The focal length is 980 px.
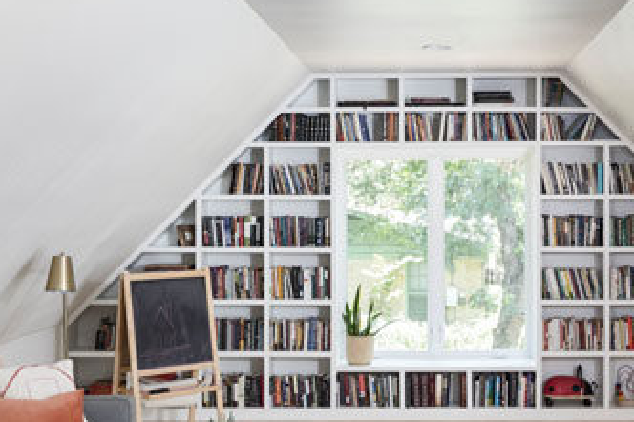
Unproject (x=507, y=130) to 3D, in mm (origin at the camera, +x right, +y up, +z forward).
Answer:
(1319, 556, 6763)

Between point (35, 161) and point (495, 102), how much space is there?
11.8ft

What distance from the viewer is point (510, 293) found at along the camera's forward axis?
274 inches

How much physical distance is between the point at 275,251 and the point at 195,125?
5.30 feet

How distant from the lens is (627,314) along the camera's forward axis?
6.75 meters

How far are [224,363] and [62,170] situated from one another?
2896 mm

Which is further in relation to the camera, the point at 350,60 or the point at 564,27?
the point at 350,60

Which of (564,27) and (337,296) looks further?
(337,296)

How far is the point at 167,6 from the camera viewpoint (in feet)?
12.9

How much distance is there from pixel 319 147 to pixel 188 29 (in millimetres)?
2881

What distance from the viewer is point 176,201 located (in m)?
6.80

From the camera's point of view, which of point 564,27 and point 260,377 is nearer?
point 564,27

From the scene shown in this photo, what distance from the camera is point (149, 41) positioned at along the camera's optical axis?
13.2 feet

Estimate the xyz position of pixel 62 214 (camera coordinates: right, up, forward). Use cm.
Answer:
(-124, -3, 502)

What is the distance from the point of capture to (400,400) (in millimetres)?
6702

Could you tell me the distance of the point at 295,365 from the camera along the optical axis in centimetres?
705

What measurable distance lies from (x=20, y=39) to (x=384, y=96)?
13.4ft

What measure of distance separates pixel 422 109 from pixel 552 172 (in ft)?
3.29

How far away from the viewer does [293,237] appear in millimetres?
6914

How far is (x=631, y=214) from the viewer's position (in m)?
6.71

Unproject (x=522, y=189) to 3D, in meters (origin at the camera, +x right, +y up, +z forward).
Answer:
(1.49, 0.15, 7.04)
